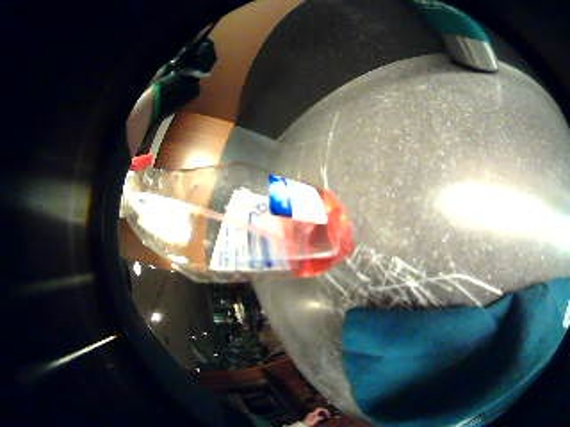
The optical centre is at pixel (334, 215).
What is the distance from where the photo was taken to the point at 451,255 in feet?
0.285
